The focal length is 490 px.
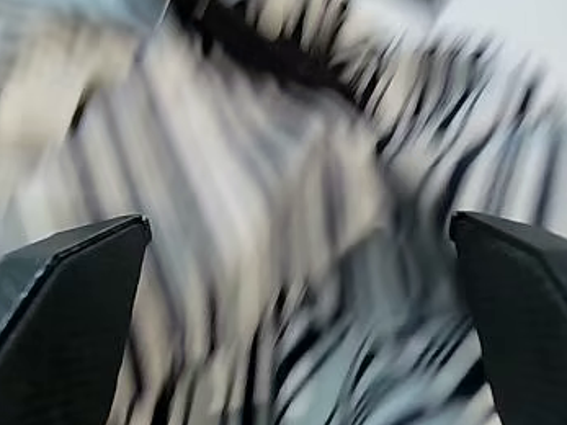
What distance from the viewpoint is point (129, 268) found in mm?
95

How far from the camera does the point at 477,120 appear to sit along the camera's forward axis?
0.670 feet

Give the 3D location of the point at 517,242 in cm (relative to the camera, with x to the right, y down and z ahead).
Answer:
(3.6, 0.5, 7.5)

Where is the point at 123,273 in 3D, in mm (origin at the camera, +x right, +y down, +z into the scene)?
(-29, 11, 91)

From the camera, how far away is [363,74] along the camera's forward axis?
0.200 meters

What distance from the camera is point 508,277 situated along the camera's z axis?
7.6cm

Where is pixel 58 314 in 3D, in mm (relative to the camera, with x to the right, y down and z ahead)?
(-30, 14, 68)

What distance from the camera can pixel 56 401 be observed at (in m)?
0.068

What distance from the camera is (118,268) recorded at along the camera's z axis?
89 mm

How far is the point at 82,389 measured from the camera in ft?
0.248

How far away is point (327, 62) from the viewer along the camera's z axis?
197 mm

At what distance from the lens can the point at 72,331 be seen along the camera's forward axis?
0.072m
